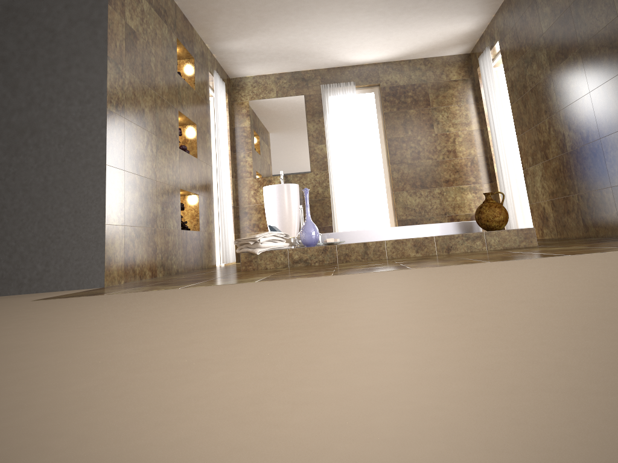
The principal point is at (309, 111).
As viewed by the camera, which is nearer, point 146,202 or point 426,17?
point 146,202

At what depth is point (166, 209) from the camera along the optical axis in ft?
13.7

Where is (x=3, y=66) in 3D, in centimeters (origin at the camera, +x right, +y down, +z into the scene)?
(-198, -29, 339)

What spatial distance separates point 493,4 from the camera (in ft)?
18.6

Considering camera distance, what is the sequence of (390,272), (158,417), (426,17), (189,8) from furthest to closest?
(426,17) → (189,8) → (390,272) → (158,417)

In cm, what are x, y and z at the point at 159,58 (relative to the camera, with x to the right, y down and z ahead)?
(-125, -45, 438)

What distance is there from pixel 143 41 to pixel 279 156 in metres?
3.28

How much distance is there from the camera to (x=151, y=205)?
3.86 meters

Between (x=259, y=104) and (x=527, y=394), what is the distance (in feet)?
22.4

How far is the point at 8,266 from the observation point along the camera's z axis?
3070 mm

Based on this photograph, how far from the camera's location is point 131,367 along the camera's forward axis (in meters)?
0.67

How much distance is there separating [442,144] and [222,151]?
113 inches

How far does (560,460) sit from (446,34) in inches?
252

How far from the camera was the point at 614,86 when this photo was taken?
3.58 metres

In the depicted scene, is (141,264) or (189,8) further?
(189,8)

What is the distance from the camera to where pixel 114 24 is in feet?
11.6

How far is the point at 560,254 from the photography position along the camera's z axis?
7.51ft

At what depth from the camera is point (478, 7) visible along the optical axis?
225 inches

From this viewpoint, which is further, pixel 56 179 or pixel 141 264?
pixel 141 264

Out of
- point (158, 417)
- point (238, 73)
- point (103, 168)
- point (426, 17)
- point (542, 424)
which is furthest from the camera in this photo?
point (238, 73)

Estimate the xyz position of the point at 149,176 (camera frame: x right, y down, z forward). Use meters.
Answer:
(-1.18, 0.48, 3.88)

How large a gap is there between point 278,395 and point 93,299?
1.81 m

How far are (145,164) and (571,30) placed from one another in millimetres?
3444
